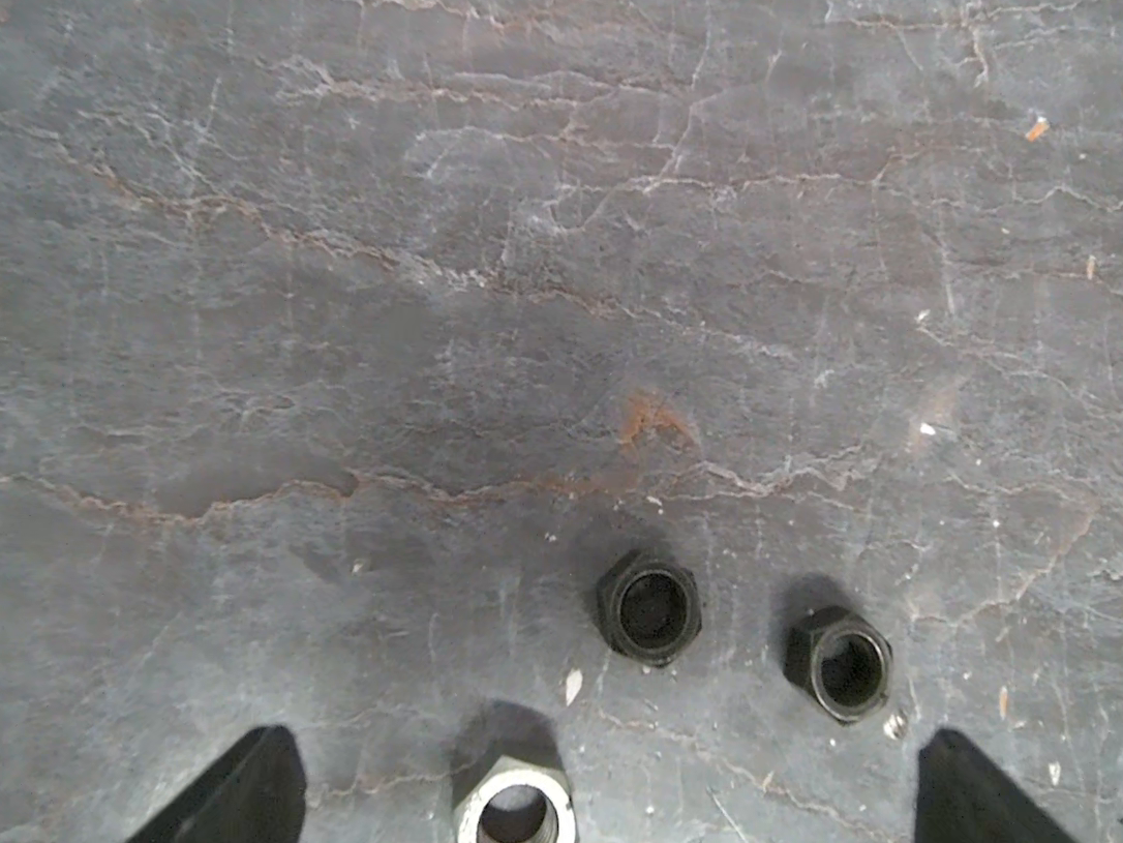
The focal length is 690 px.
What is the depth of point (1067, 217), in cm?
19.7
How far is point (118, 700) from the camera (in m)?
0.138
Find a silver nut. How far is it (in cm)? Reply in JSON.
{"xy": [515, 814], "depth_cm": 14.8}
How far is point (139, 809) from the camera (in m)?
0.137
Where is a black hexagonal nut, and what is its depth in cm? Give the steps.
Position in the image: (645, 598)
Opposite edges: (599, 584), (698, 633)
Size in pixels = √((698 - 599)² + (633 - 584)²) = 110 px
Actual size ≈ 2.4 cm
Depth = focal length × actual size / size in pixels = 690 × 2.4 / 110 = 15.1 cm
